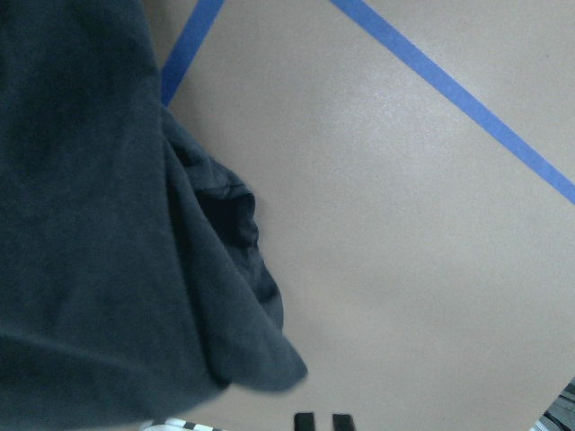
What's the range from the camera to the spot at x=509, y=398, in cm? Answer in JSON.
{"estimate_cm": 34.6}
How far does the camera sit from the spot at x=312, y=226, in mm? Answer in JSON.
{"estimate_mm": 244}
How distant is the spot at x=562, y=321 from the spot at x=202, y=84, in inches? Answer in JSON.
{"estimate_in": 12.9}
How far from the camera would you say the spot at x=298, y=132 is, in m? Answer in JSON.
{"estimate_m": 0.223}
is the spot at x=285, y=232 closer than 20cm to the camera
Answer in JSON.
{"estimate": false}
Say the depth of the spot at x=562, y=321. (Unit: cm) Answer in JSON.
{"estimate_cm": 33.1}
